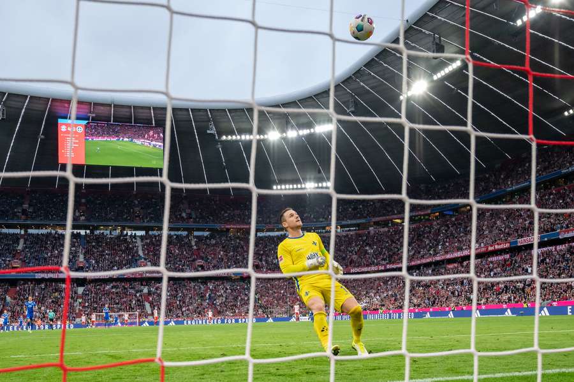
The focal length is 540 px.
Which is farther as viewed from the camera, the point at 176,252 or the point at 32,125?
the point at 176,252

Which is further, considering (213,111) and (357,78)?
(213,111)

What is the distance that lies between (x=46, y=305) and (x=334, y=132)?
28.9 m

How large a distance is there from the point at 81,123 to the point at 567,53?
59.6ft

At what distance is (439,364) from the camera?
5516mm

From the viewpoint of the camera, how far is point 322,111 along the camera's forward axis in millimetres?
4039

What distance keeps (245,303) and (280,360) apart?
2920 cm

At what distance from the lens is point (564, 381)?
434 cm

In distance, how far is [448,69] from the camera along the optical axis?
63.0 ft

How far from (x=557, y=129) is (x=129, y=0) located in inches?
970

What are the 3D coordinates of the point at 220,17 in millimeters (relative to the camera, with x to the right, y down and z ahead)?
(-448, -1178, 3689)

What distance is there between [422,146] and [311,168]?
666 centimetres

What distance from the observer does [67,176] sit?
3.46 m

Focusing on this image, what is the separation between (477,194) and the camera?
99.8 ft

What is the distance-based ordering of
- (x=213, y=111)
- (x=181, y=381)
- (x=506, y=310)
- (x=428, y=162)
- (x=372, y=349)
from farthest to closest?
(x=428, y=162), (x=213, y=111), (x=506, y=310), (x=372, y=349), (x=181, y=381)

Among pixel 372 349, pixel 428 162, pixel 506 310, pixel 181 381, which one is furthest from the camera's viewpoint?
pixel 428 162

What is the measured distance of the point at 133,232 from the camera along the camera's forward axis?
117 ft

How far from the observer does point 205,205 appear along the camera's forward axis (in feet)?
122

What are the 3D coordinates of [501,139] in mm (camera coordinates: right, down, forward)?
(10542, -2506, 26688)

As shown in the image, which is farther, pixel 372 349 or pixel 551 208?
pixel 551 208

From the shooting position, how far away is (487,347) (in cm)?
714

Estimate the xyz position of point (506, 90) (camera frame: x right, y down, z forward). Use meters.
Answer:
(8.37, -3.84, 20.69)

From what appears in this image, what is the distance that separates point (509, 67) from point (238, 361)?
13.7 ft
